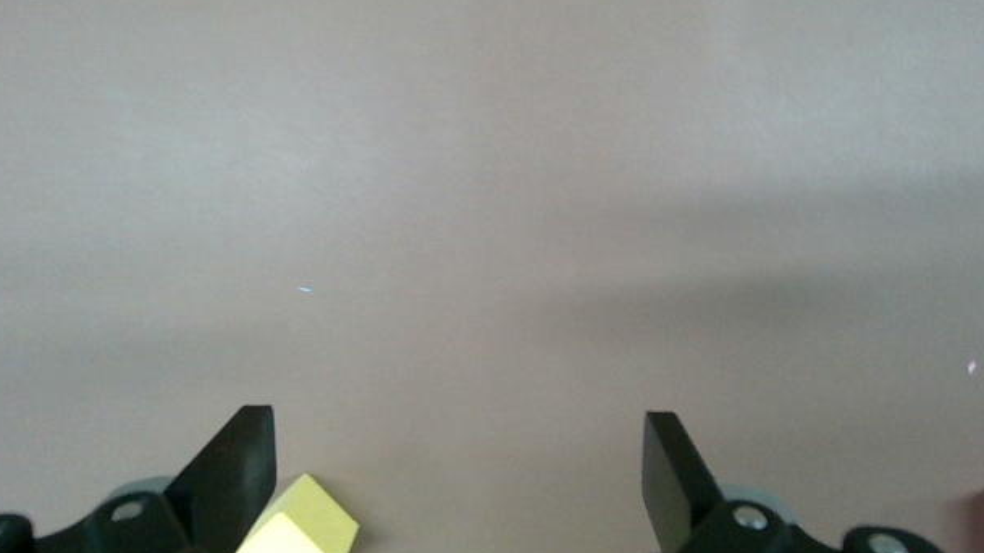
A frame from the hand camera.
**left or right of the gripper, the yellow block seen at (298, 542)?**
left

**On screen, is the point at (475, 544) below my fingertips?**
yes

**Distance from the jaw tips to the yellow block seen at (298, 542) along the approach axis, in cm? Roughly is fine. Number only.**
25

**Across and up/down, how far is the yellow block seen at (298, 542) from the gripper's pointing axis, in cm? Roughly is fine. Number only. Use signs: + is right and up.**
-13, -19

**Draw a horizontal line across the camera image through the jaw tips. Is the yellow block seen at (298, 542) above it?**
no

